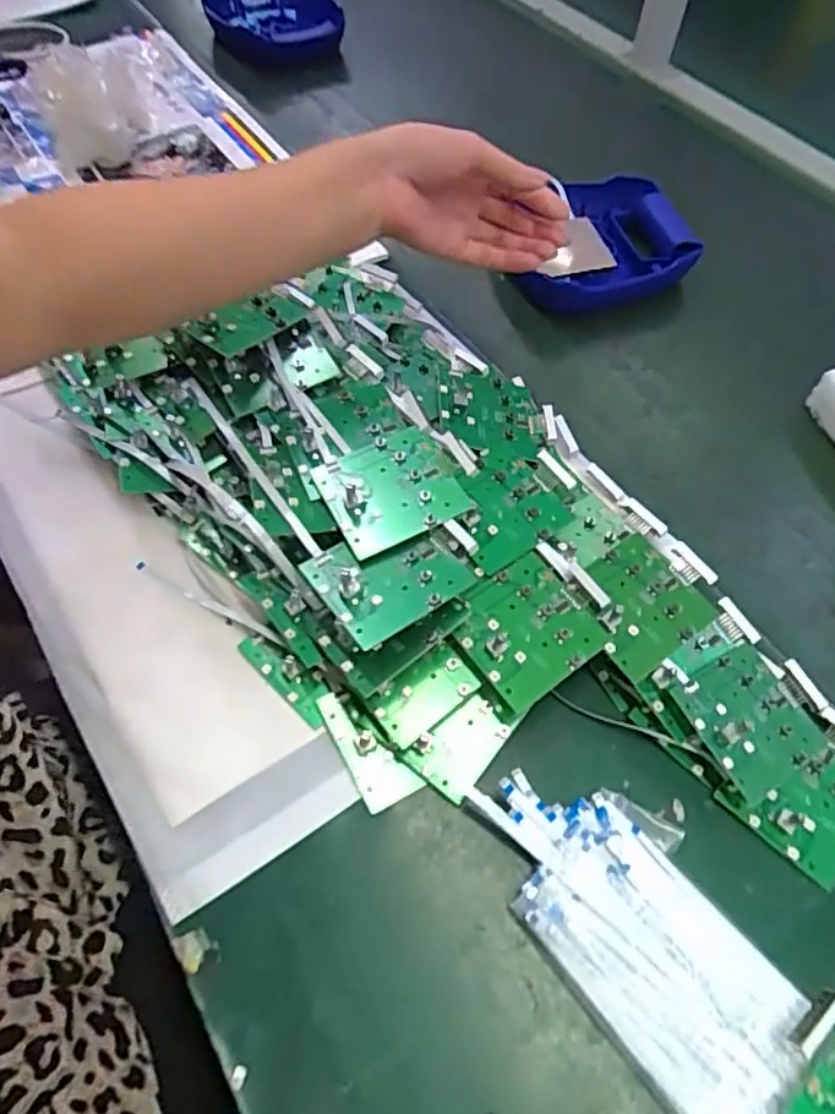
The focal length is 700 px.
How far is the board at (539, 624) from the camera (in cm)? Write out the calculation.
Endpoints: (477, 671), (572, 591)
Real size ≈ 7.5 cm
Size in pixels = √((572 - 477)² + (671 - 591)²) = 124 px
Depth = focal length × real size / size in pixels = 700 × 7.5 / 124 = 42.3 cm
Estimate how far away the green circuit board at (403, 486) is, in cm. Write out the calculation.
Endpoints: (332, 517), (450, 462)
Real size ≈ 8.3 cm
Size in pixels = √((450 - 332)² + (517 - 462)²) = 130 px
Depth = focal length × real size / size in pixels = 700 × 8.3 / 130 = 44.7 cm
